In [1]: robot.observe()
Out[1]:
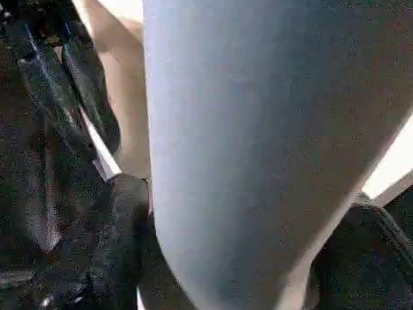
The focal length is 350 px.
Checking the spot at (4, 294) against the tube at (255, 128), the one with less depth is the tube at (255, 128).
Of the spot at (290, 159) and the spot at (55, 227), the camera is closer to the spot at (290, 159).
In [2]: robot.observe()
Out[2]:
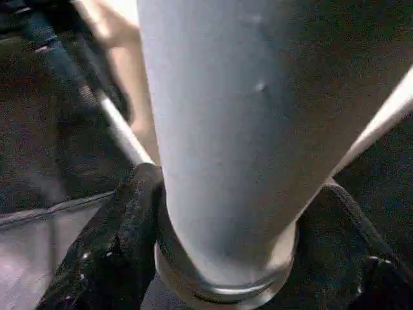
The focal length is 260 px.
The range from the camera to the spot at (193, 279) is 0.091 m.
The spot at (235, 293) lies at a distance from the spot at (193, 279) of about 0.016 m.
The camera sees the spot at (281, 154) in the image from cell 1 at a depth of 0.051 m.
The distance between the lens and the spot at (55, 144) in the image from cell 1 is 0.241 m.
